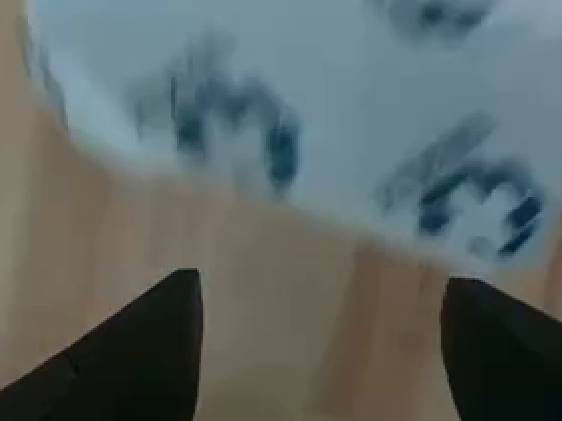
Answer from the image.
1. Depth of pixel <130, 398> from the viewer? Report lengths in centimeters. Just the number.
6.7
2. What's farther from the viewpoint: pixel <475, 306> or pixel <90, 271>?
pixel <90, 271>
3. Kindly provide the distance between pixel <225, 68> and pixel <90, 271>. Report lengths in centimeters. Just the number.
7.6
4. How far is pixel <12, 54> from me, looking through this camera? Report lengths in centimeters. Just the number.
17.0
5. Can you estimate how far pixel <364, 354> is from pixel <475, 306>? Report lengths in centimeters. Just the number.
14.4
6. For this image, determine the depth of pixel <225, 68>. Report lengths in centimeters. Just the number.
18.0
